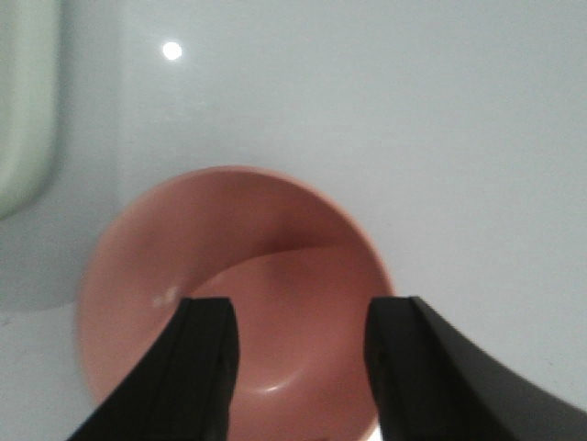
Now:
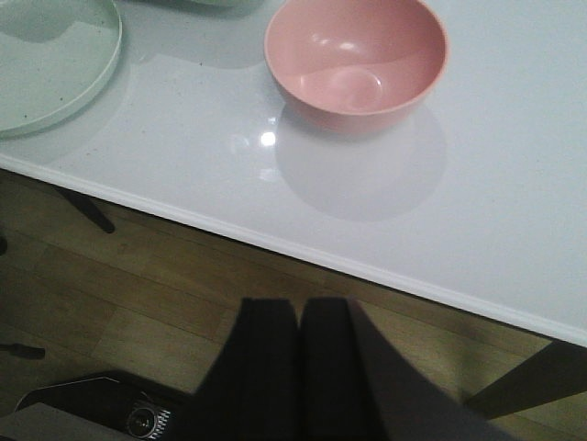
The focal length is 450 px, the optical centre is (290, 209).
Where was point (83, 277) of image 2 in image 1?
hidden
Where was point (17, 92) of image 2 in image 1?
out of view
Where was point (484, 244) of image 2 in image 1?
out of view
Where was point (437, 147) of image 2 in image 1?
hidden
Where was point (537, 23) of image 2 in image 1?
[506, 89]
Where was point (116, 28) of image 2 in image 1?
out of view
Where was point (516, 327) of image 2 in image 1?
out of view
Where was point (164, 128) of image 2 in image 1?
out of view
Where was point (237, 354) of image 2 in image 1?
on the gripper
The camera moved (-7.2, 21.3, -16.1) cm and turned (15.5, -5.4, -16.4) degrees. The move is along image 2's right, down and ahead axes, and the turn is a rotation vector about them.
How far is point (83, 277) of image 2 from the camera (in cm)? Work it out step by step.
Match in image 1: hidden, so can't triangulate
Depth by eye ≈ 112.4 cm
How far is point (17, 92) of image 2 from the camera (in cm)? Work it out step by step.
Match in image 1: out of view, so can't triangulate
Depth by eye ≈ 38.6 cm
